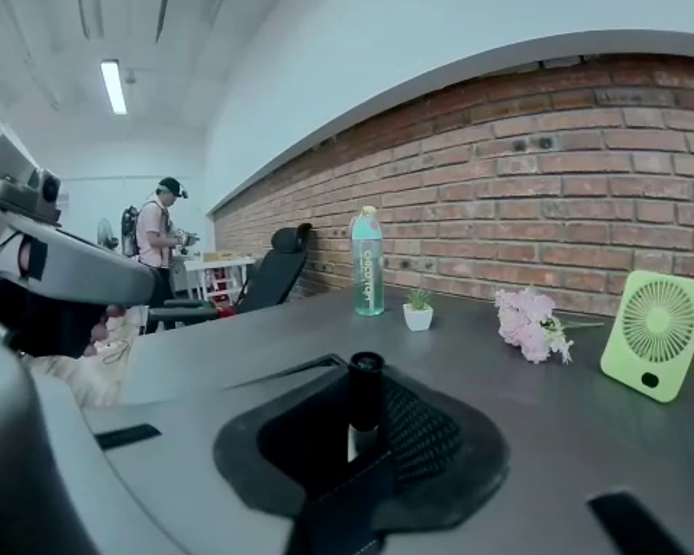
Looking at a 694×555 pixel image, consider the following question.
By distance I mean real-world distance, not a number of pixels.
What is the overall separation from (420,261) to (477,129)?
18.60 inches

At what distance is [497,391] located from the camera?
0.243 metres

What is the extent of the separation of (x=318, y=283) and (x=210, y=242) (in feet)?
11.986

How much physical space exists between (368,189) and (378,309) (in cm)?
55.3

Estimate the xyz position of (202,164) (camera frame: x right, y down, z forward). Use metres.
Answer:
(-2.852, -2.121, 3.579)

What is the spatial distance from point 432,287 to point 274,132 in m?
1.282

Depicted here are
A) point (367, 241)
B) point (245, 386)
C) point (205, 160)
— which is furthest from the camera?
point (205, 160)

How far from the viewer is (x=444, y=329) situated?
0.452 meters

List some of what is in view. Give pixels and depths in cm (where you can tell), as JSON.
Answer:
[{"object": "person", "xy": [158, 231]}, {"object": "black marker", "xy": [365, 394], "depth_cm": 10.5}]

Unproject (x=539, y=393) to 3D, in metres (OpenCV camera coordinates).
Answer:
(0.256, 0.164, 0.215)

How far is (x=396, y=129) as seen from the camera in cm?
71.9

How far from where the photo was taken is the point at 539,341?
264 millimetres

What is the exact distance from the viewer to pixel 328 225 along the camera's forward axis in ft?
3.684

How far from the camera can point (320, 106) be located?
0.819m

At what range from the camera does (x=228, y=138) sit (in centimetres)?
207.6

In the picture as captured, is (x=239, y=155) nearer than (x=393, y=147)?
No

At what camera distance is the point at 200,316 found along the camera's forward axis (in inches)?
29.11

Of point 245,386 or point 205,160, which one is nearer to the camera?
point 245,386
